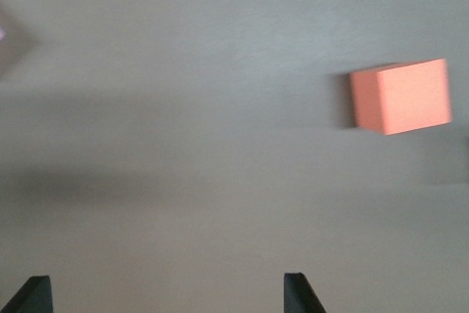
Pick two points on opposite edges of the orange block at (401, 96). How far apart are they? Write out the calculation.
Real size ≈ 6.2 cm
Opposite edges: (397, 63), (406, 130)
Size in the image = √((406 − 397)² + (130 − 63)²) = 68 px
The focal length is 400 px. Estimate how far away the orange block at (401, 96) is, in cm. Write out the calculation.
Depth = focal length × real size ÷ size in the image = 400 × 6.2 ÷ 68 = 36.5 cm
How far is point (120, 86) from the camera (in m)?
0.404
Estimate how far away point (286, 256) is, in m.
0.439
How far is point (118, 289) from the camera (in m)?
0.437
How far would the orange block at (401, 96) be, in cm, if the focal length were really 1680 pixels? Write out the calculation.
Depth = focal length × real size ÷ size in the image = 1680 × 6.2 ÷ 68 = 153.2 cm
